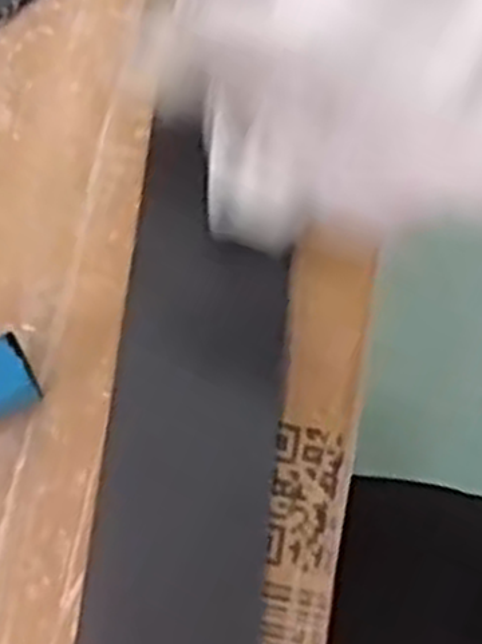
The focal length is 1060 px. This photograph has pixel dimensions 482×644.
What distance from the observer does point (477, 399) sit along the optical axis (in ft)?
3.697

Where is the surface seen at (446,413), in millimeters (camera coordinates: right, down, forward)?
(214, 95, 1133)

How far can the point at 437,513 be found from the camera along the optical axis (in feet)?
1.700

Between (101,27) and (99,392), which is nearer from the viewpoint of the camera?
(99,392)

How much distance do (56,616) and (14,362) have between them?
0.299 ft

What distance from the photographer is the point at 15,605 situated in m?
0.374

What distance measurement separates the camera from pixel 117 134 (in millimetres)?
436

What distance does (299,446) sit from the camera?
39.8cm

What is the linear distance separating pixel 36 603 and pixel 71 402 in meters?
0.074

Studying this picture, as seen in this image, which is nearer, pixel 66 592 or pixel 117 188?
pixel 66 592

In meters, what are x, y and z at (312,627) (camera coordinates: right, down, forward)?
(0.025, 0.107, 0.380)

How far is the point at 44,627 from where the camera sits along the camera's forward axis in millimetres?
373

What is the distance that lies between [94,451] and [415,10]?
194 millimetres

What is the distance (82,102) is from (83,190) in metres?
0.041

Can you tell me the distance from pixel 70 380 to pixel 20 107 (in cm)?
12.1

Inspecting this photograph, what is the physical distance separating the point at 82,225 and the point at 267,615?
0.544 ft

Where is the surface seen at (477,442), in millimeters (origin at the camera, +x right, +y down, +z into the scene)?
(246, 125, 1136)

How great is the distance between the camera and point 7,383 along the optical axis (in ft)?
1.228

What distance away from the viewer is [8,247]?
1.368ft

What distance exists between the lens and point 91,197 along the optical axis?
0.425 m
